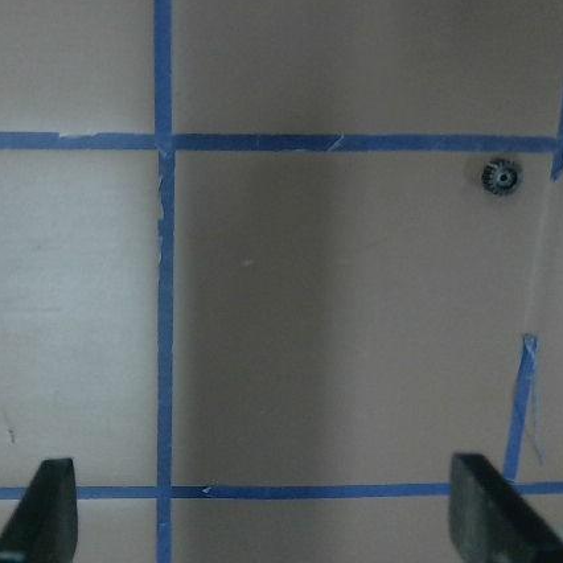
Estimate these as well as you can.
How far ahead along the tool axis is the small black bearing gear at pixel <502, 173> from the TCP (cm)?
About 22.7 centimeters, forward only.
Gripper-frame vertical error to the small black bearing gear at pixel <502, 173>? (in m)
The gripper should go 0.078 meters up.
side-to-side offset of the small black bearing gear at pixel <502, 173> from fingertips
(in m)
Estimate: 0.165 meters right.
